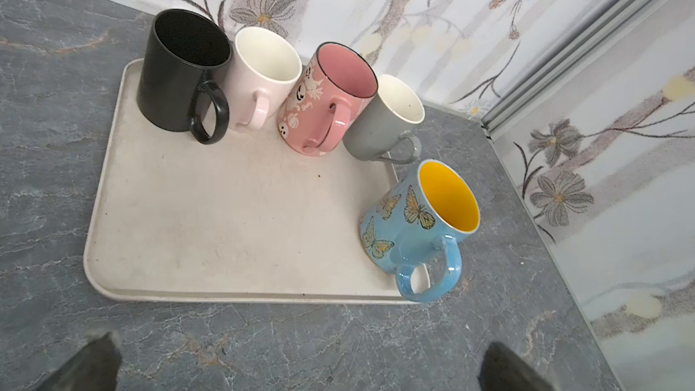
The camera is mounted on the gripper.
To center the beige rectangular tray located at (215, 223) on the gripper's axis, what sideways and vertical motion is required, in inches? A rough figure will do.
left 3 inches and down 6 inches
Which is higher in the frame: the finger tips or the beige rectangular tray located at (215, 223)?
the beige rectangular tray located at (215, 223)
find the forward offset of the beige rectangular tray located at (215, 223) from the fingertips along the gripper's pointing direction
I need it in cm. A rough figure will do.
24 centimetres
